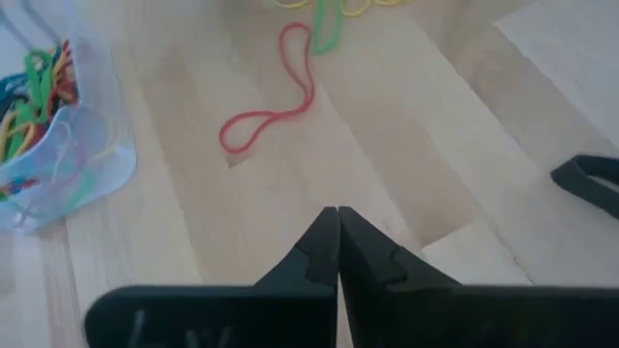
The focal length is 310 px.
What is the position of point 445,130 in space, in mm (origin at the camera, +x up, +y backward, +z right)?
(30, -221, 97)

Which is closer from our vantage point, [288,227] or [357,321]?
[357,321]

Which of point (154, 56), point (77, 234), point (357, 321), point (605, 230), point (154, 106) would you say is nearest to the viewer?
point (357, 321)

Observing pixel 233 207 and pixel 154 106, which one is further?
pixel 154 106

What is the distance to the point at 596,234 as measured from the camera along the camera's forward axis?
183 millimetres

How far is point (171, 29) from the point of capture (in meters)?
0.303

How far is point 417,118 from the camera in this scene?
0.747 feet

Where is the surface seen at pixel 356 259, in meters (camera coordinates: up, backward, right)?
(-0.022, -0.081, 0.013)

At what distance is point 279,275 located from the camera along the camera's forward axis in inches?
2.43

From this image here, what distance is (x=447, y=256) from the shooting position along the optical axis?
19.4 cm

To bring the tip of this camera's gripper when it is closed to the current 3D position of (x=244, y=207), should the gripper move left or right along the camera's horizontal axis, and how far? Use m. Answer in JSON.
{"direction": "left", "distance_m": 0.056}

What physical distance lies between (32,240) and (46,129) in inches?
3.56

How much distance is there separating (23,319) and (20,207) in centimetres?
8.3

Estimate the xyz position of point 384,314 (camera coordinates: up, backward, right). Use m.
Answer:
(-0.028, -0.062, 0.015)

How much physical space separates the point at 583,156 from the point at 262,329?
23.0cm

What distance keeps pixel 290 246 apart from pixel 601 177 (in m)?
0.193

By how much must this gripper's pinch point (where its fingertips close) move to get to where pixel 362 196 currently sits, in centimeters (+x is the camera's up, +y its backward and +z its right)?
(0.3, -10.7, 2.7)

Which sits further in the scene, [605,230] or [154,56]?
[154,56]

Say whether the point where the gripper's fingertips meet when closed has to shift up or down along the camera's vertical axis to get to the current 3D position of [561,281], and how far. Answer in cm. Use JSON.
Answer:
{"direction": "down", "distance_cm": 4.4}

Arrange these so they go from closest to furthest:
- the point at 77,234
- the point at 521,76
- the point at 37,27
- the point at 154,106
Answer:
the point at 521,76
the point at 77,234
the point at 154,106
the point at 37,27

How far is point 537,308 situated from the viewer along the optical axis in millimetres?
34

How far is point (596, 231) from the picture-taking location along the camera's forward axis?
7.25 inches

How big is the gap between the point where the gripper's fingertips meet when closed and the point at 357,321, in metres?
0.034

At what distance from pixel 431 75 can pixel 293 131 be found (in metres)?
0.113

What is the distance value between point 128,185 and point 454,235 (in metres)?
0.245

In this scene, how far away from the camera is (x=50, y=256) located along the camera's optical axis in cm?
24.3

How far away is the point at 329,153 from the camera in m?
0.231
